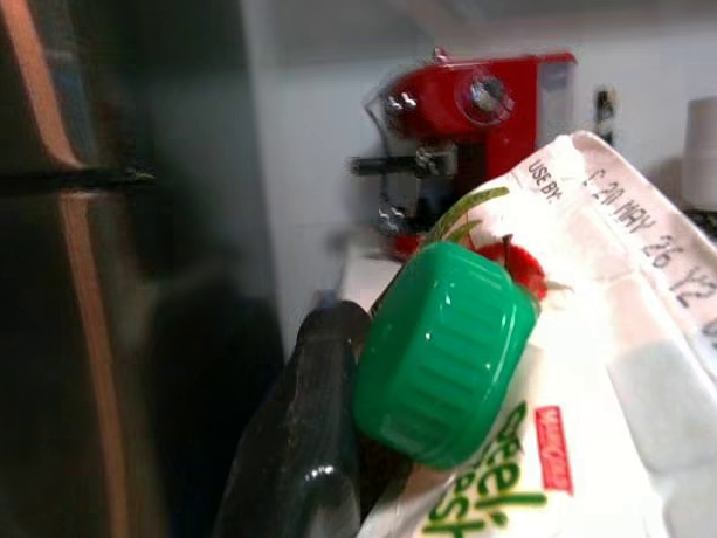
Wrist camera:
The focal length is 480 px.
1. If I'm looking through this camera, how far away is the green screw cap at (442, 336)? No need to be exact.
6 centimeters
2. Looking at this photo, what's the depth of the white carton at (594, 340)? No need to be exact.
6 centimeters
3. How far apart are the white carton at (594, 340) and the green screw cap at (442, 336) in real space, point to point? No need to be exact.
2 centimeters
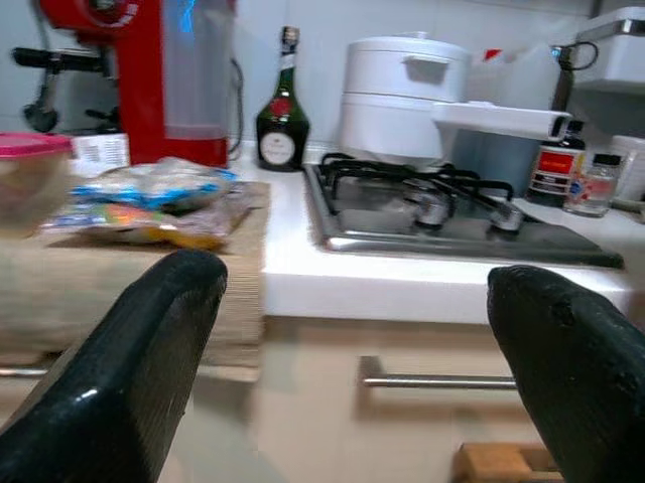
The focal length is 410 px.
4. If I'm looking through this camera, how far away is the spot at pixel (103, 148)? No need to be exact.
58 centimeters
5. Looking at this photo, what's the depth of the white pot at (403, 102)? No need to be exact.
56 centimeters
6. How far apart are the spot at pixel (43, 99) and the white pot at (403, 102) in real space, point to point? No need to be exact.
53 centimeters
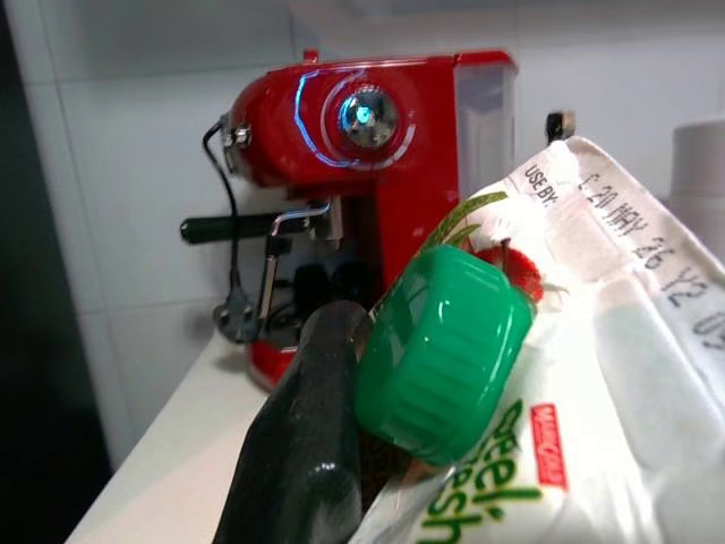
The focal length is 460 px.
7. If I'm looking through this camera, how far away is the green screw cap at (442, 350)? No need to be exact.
6 centimeters
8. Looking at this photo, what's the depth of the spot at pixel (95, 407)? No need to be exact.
54 centimeters
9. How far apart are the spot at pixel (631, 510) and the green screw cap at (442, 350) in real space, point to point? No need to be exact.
4 centimeters
